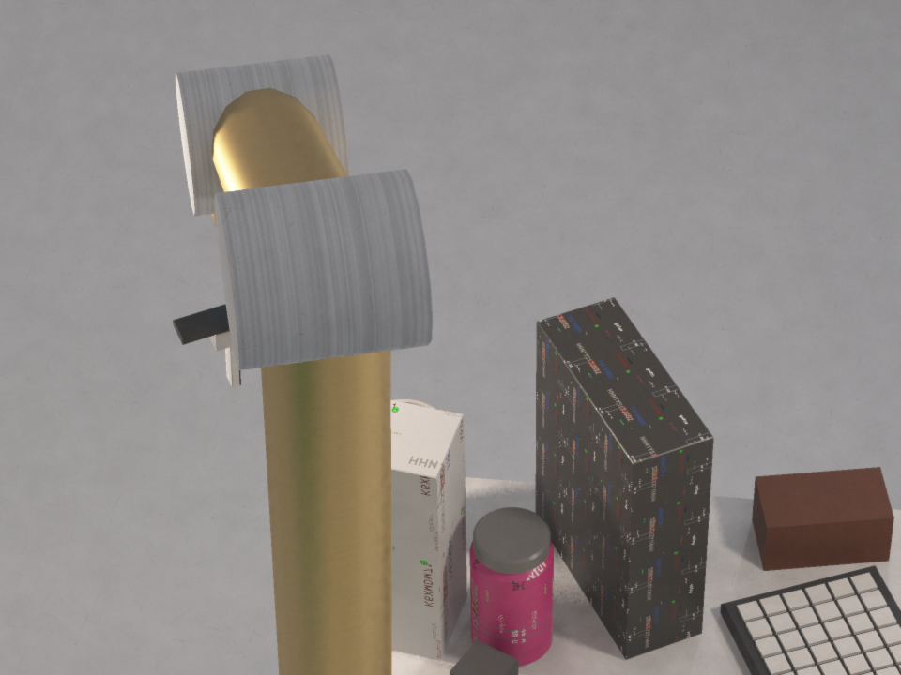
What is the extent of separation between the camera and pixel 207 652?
3.47m

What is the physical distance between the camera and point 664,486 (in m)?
2.27

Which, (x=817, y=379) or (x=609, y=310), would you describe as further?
(x=817, y=379)

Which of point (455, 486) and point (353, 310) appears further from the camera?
point (455, 486)

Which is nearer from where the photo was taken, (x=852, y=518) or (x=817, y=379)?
(x=852, y=518)

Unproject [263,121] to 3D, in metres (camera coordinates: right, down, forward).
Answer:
(-0.108, -0.125, 1.792)

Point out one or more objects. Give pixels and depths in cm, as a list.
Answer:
- block (822, 518): 242.9 cm
- box (622, 476): 227.2 cm

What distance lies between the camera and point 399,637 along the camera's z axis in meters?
2.39

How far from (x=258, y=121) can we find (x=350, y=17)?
8.327 feet

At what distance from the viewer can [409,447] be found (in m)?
2.28

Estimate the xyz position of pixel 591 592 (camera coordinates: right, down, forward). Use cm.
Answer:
(11.0, 19.9, 242.2)

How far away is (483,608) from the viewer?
234.9 centimetres

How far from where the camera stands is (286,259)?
1507 millimetres

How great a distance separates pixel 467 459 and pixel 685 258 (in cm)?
45.0

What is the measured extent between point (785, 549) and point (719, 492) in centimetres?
119.6

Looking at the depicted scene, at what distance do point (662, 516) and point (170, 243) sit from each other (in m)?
1.77

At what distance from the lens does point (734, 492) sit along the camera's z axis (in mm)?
3637

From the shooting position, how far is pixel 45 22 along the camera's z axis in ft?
14.16
